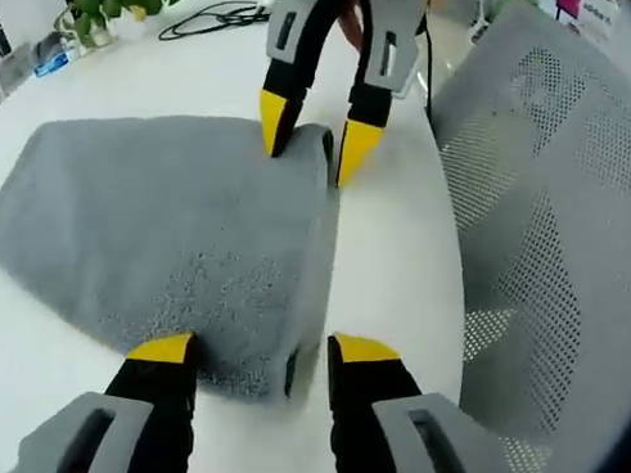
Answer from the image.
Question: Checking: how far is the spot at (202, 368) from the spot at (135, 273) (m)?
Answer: 0.065 m

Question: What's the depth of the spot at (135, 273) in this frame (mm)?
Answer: 127 mm

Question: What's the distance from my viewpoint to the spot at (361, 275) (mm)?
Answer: 154 mm

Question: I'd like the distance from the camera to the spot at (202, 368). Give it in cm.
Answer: 11.5 cm

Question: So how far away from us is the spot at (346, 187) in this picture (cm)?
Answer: 18.7 cm

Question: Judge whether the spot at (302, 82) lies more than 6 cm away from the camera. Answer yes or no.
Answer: yes

